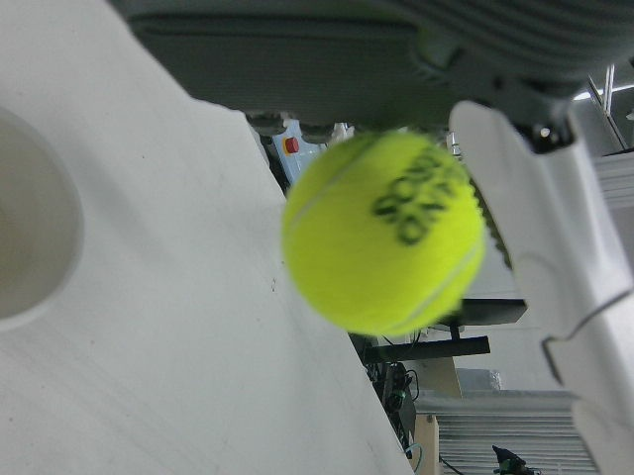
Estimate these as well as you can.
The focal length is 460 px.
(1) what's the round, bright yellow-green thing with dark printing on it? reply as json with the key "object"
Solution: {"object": "tennis ball"}
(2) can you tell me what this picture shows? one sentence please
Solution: a tennis ball is up close below a dark gripper, over a white table with a white round container at the left edge and some workshop-like gear in the background.
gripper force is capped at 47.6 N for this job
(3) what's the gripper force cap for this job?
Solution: 47.6 N
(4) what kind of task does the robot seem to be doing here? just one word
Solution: grasping
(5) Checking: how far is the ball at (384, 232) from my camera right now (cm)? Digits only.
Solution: 16.4
